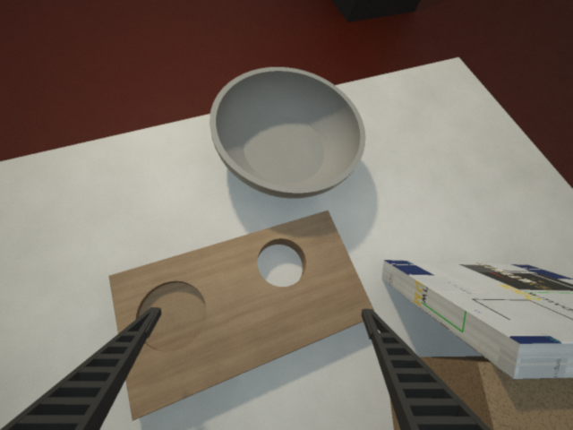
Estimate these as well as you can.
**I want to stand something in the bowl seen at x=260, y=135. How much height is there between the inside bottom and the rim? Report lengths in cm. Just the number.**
3

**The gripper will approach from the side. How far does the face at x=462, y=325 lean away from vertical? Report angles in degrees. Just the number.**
0

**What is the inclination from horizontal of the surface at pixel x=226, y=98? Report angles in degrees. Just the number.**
78

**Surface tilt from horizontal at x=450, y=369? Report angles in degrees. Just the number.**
90

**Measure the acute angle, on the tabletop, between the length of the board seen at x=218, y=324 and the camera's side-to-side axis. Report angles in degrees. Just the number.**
21

